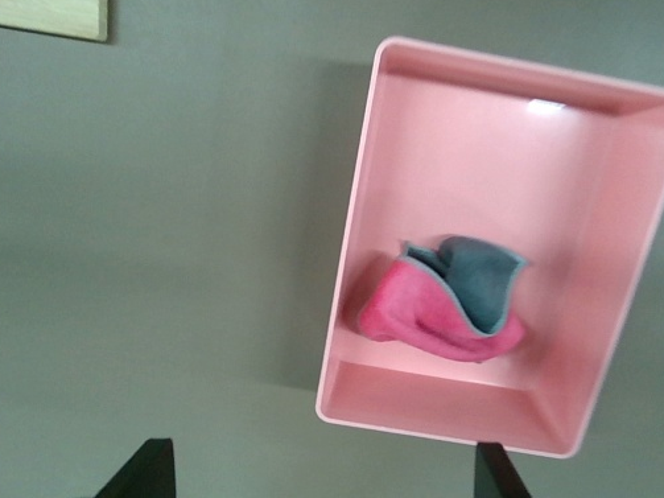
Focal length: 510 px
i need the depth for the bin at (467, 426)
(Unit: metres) It's 0.471m away.
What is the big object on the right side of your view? A pink plastic bin
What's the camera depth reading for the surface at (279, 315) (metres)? About 0.535m from the camera.
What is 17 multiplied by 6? 102
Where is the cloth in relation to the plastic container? The cloth is inside the pink plastic container.
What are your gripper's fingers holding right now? Nothing
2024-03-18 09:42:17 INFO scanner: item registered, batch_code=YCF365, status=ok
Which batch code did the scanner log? The scanner logged batch code YCF365.
